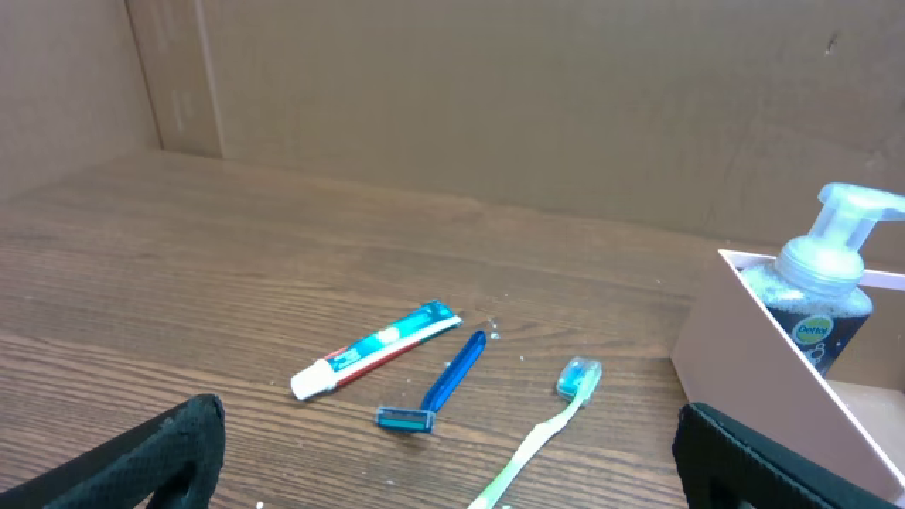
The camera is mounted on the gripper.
gripper to the bottle: go left or go right? Tell me briefly. Answer: I'm going with right.
Check whether the toothpaste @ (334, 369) sits less than 0.3 metres away from the jaw tips. (Y/N) Answer: Y
How much more forward travel do the fingers need to be level with the bottle? (in m) Roughly is fine. Tell me briefly. Answer: 0.18 metres in the pointing direction.
